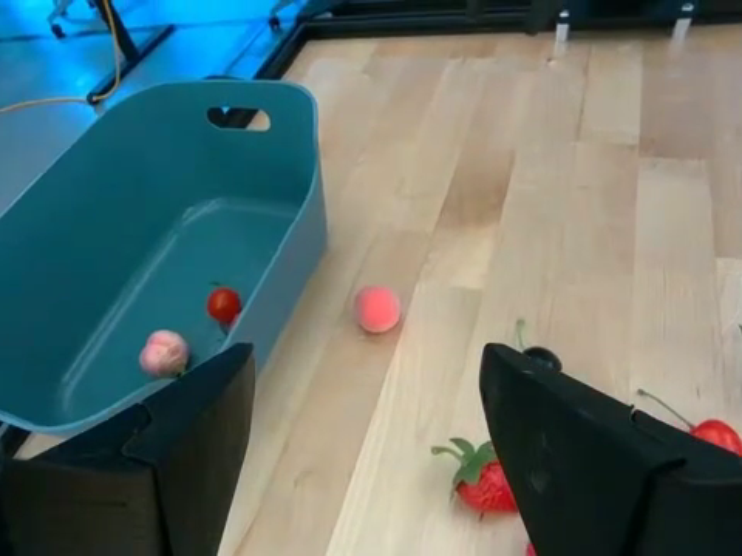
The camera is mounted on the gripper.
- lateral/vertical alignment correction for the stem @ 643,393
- right: 0.176 m, then down: 0.103 m
